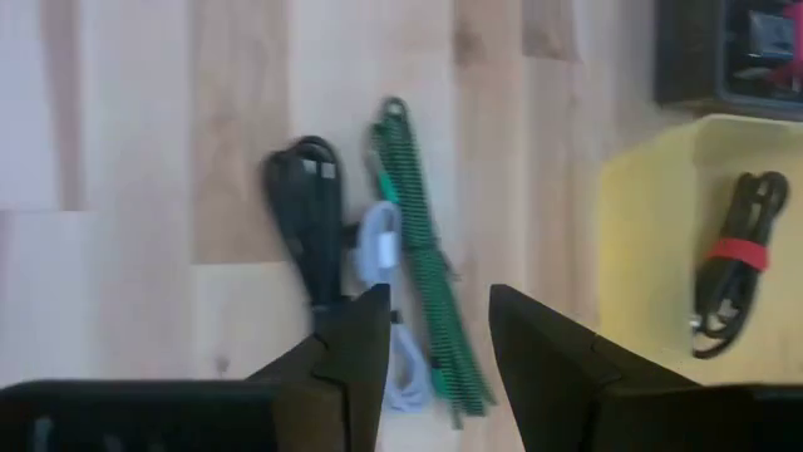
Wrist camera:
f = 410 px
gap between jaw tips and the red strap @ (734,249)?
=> roughly 239 mm
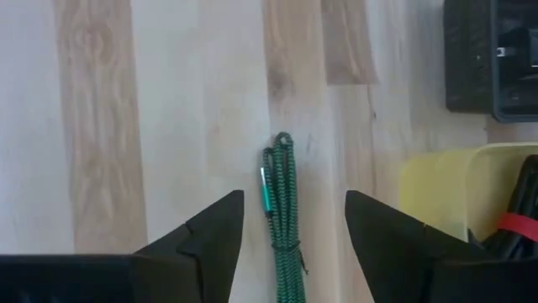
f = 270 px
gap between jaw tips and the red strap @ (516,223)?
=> roughly 192 mm
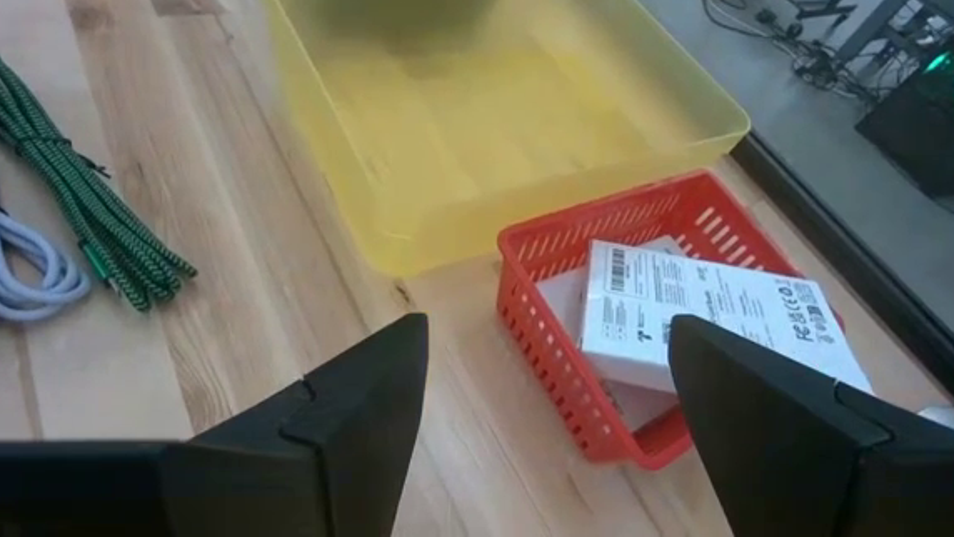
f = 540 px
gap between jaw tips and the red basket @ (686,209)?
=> roughly 236 mm
